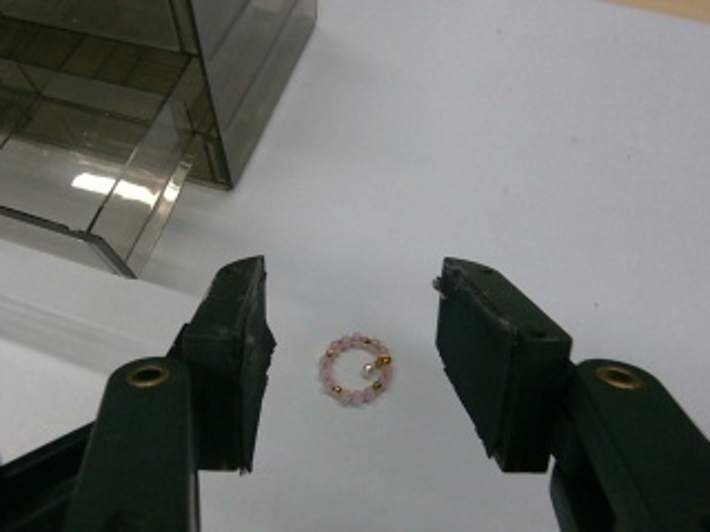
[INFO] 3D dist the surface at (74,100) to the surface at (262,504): 173 millimeters
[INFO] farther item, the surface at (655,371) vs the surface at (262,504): the surface at (655,371)
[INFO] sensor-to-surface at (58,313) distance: 184 millimeters
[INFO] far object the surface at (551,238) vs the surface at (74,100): the surface at (551,238)
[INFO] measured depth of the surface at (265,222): 213 millimeters
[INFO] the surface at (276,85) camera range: 238 millimeters
